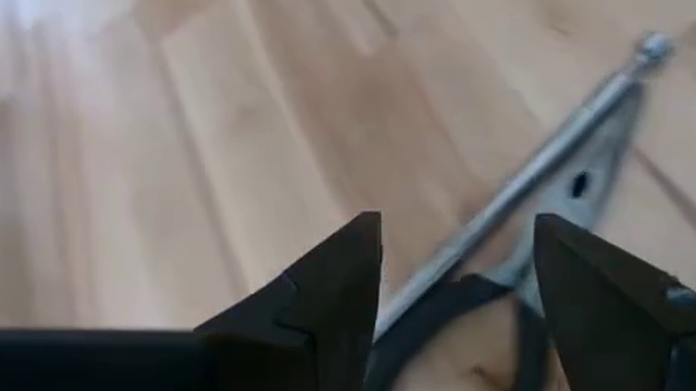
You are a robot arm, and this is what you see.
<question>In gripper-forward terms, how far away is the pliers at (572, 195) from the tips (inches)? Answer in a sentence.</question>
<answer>Depth-wise, along the approach, the pliers at (572, 195) lies in front of the fingers by 2 inches.</answer>
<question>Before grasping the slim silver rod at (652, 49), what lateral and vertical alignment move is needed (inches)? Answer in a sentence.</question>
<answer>Relative to where the gripper currently aims, the slim silver rod at (652, 49) lies 3 inches to the right and 1 inch up.</answer>
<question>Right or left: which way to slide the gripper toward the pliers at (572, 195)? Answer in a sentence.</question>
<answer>From the hand's current position, the pliers at (572, 195) is to the right.</answer>
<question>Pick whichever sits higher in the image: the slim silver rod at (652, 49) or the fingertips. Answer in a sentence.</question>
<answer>The slim silver rod at (652, 49) is higher in the image.</answer>
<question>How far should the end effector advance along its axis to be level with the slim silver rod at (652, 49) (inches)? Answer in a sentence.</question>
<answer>Along where the gripper points, the separation between its tips and the slim silver rod at (652, 49) is 3 inches.</answer>
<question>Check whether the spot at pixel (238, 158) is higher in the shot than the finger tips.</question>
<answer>Yes.</answer>
